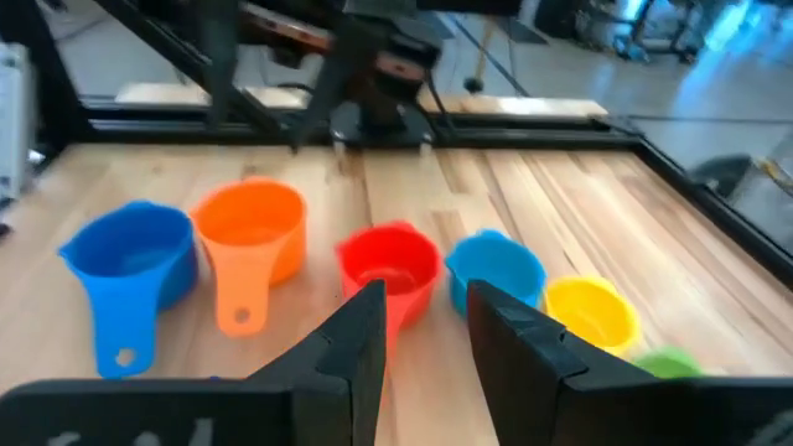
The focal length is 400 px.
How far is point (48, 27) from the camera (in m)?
0.40
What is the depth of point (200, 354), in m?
0.27
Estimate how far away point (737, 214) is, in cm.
42.8
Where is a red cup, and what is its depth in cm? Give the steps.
Pixel: (389, 253)
Edge pixels: (355, 233), (424, 311)
Apparent span = √((424 - 355)² + (311 - 233)²) = 104 px
Physical span ≈ 7.9 cm
Depth = focal length × physical span / apparent span = 400 × 7.9 / 104 = 30.4 cm
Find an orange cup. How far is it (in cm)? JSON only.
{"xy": [249, 216], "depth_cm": 34.1}
